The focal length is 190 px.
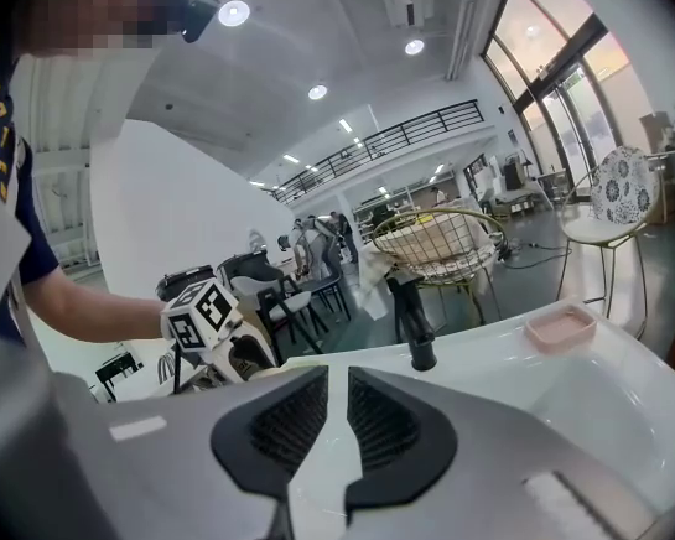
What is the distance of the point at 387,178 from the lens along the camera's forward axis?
5.40m

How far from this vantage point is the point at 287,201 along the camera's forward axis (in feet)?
20.52

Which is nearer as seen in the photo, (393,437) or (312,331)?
(393,437)

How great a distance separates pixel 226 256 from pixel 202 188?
3.867 feet

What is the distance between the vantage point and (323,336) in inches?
64.26

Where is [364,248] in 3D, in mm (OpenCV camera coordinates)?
(153, -123, 1033)

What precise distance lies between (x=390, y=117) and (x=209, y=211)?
5.52m

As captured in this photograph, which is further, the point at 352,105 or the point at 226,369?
the point at 352,105

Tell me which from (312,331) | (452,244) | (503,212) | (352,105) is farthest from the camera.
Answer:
(352,105)

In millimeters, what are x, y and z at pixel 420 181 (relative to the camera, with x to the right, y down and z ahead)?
(2670, -2883, 5401)

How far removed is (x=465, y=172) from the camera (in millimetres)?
4776

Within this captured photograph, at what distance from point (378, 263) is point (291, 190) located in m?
6.25

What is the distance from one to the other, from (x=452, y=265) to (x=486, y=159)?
6165 mm

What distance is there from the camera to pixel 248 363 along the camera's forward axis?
309 millimetres

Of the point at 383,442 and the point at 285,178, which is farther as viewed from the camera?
the point at 285,178

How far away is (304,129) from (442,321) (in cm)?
614.4

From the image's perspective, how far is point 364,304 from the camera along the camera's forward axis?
1.08 metres

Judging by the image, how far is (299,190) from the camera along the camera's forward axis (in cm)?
624.7

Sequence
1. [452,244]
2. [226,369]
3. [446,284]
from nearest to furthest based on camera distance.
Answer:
[226,369], [446,284], [452,244]

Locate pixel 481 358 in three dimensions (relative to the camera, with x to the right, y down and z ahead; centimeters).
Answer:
(23.9, 14.8, 24.5)

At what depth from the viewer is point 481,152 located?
4.19 metres

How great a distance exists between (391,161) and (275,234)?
400.1cm

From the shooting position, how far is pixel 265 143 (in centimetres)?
484.9
